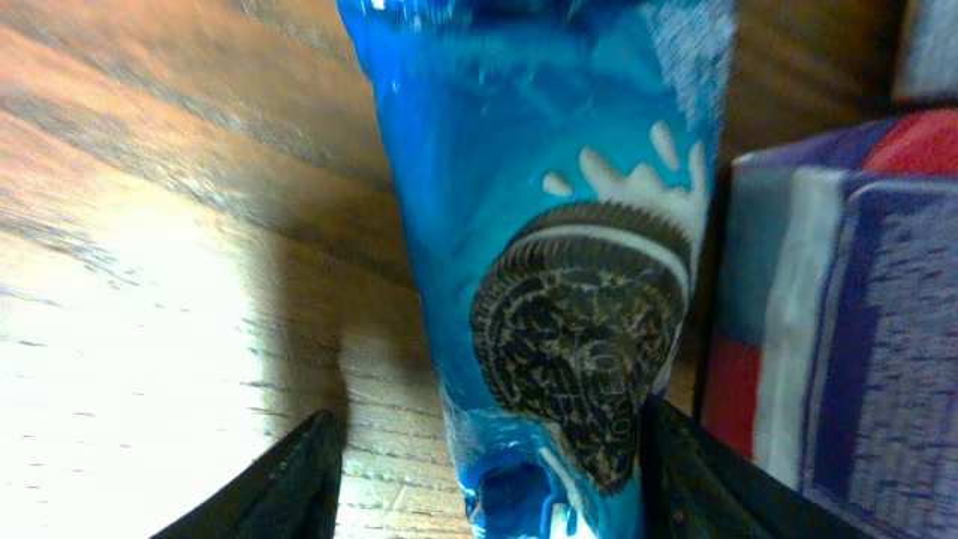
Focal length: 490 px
### Rotate the picture so its left edge becomes the top. Is the blue packet at pixel (550,96) now above or below the purple package at pixel (833,382)?
above

### If the camera were centred on the blue packet at pixel (550,96) and should pan to centre the purple package at pixel (833,382), which pan direction would be an error, left or right?
left

